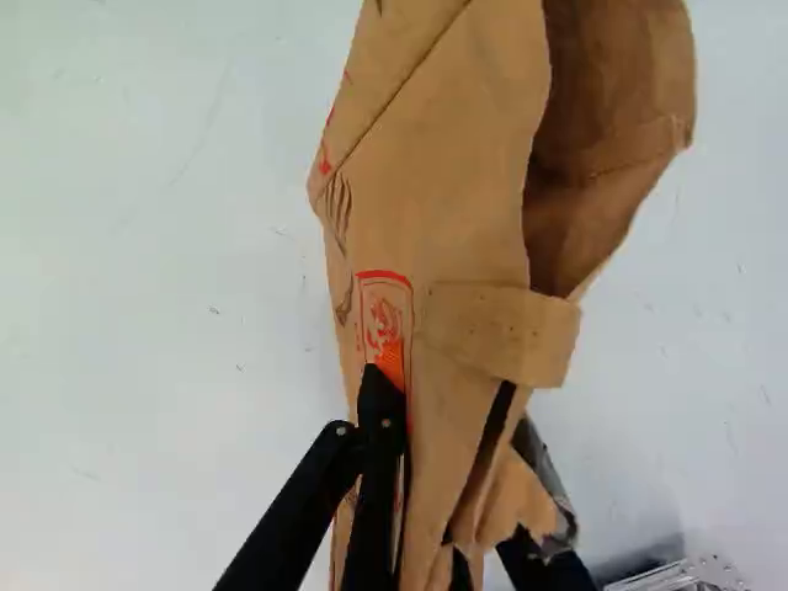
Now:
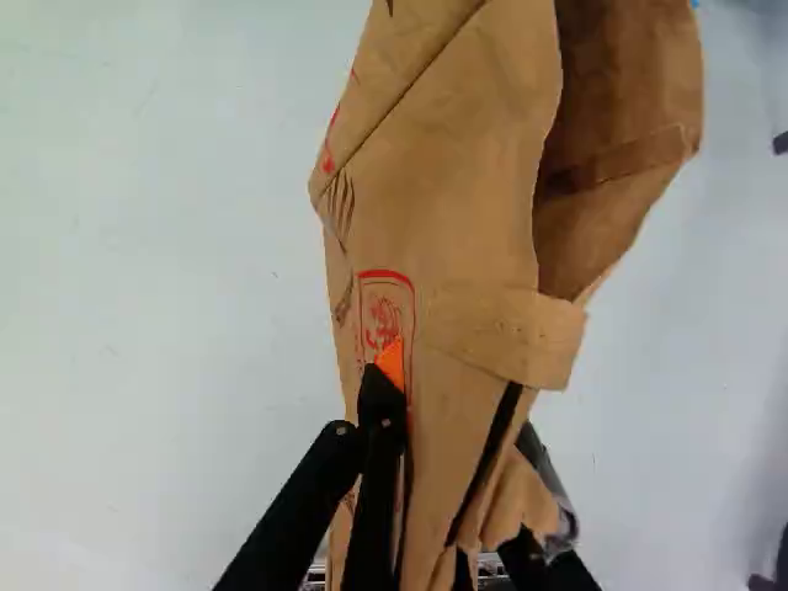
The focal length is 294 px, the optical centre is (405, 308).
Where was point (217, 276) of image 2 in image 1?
[146, 343]
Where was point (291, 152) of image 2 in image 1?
[154, 126]
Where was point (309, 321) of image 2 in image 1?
[289, 357]
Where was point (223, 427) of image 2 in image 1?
[247, 522]
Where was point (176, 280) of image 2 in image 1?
[104, 367]
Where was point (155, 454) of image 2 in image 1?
[190, 572]
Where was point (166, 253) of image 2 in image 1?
[77, 338]
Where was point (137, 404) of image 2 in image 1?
[141, 525]
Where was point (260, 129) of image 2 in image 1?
[103, 115]
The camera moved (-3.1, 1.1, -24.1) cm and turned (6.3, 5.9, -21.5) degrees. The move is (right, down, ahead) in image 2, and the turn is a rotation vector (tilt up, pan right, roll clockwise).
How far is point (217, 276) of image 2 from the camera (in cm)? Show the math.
Same point in image 1: (146, 343)
Lens distortion: small
With the camera's turn undone = (146, 343) rotated by (-6.3, -5.9, 21.5) degrees = (87, 266)
Parallax in x = 87 - 217 = -130 px
Pixels from centre = 87 - 405 = -318 px
Depth = (focal length * move right - pixels from centre * move ahead) / parallax = (294 * (-3.1) - (-318) * (-24.1)) / (-130) = (-911.4 - 7663.8) / (-130) = -8575.2 / (-130) = 66.0 cm
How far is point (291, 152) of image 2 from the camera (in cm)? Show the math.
Same point in image 1: (154, 126)
Lens distortion: small
With the camera's turn undone = (154, 126) rotated by (-6.3, -5.9, 21.5) degrees = (202, 72)
Parallax in x = 202 - 291 = -89 px
Pixels from centre = 202 - 405 = -203 px
Depth = (focal length * move right - pixels from centre * move ahead) / parallax = (294 * (-3.1) - (-203) * (-24.1)) / (-89) = (-911.4 - 4892.3) / (-89) = -5803.7 / (-89) = 65.2 cm
